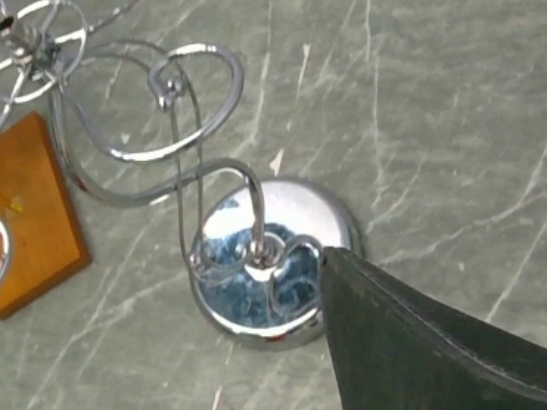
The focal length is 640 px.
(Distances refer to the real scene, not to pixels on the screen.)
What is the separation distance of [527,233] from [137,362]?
1.073 feet

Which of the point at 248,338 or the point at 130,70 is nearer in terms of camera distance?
the point at 248,338

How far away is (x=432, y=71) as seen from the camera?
57.2 cm

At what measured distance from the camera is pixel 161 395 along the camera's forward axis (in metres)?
0.54

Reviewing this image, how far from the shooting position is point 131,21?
0.73 metres

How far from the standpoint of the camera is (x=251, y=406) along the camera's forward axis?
51.4 cm

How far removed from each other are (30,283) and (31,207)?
86 mm

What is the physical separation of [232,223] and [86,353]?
0.611ft

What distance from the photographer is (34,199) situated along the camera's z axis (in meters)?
0.65

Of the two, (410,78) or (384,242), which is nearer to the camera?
(384,242)

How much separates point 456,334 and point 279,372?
0.43 metres

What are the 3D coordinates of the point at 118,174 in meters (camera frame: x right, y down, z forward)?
(-0.161, -0.031, 0.649)

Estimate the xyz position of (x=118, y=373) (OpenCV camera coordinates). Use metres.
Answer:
(-0.139, 0.151, 0.564)

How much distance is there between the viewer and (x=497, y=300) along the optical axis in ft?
1.59

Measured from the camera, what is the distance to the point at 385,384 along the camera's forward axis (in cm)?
11.3

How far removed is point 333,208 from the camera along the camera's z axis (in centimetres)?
53.5

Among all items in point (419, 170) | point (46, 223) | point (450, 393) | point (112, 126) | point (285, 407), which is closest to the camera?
point (450, 393)

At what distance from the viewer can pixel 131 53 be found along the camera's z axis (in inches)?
27.92

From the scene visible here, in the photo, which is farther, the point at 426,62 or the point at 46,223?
the point at 46,223

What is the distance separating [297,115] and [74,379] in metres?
0.32

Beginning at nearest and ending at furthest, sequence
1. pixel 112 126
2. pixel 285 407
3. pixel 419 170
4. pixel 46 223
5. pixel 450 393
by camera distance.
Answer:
pixel 450 393, pixel 285 407, pixel 419 170, pixel 46 223, pixel 112 126

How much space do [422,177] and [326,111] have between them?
10.8 centimetres

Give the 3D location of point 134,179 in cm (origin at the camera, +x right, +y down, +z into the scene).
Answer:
(-14.2, -2.6, 64.1)
